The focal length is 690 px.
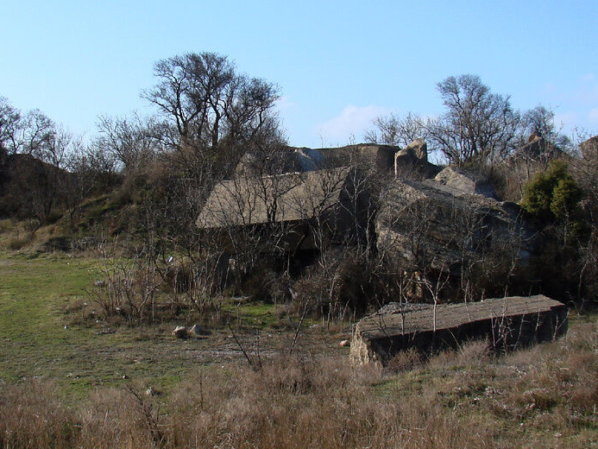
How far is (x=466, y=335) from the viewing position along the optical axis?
26.5 feet

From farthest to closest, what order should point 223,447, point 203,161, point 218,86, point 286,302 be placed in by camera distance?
1. point 218,86
2. point 203,161
3. point 286,302
4. point 223,447

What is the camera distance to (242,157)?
19046 millimetres

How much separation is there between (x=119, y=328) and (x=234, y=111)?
998 inches

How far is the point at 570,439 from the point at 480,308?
4588mm

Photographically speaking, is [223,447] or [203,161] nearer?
[223,447]

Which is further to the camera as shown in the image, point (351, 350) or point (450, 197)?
point (450, 197)

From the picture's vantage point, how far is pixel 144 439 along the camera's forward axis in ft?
15.3

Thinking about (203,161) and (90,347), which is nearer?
(90,347)

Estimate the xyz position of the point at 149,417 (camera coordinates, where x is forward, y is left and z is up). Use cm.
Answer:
(485, 107, -138)

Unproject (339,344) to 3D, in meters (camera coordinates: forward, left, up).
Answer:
(9.49, -0.55, -1.63)

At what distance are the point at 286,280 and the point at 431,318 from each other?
159 inches

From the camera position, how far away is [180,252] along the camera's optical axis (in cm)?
1476

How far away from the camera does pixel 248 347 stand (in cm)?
903

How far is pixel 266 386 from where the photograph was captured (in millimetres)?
6042

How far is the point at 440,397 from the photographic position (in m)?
5.67

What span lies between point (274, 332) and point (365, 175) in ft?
16.1

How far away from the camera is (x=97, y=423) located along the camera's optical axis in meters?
4.97

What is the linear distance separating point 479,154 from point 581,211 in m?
21.2

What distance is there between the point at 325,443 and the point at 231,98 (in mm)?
32439

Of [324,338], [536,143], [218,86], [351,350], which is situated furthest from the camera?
[218,86]

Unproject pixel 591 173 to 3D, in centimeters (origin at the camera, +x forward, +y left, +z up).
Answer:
(1430, -584, 103)

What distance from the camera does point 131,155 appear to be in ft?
104
